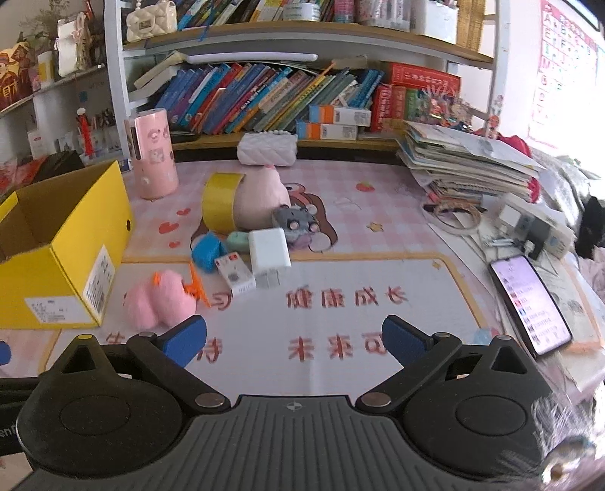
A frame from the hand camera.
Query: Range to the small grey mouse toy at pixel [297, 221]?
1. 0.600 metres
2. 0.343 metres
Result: 2
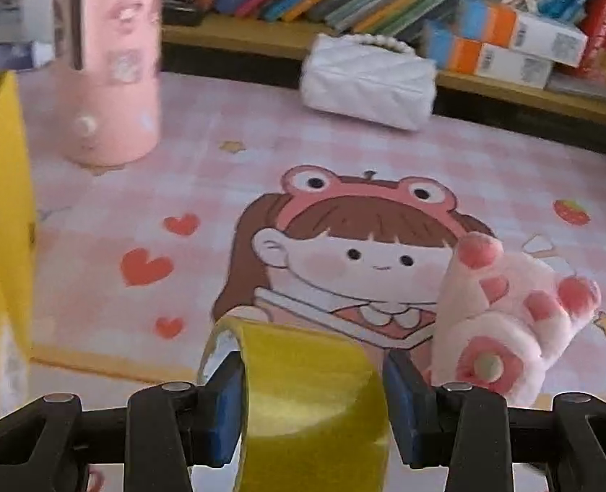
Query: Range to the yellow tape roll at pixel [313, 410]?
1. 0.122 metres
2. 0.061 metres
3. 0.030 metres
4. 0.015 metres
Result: 1
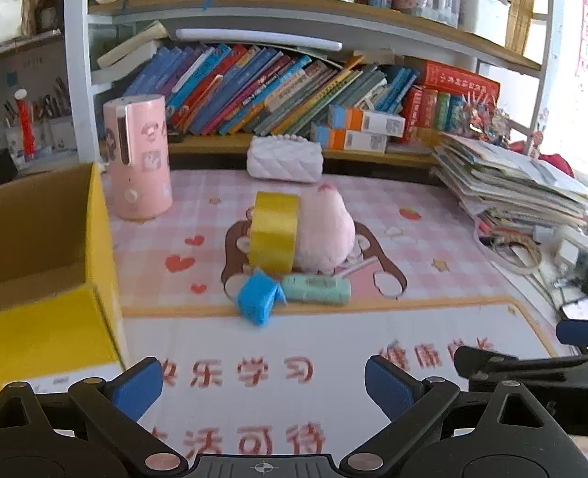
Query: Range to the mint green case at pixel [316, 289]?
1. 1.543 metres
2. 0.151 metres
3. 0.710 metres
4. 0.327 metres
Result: 4
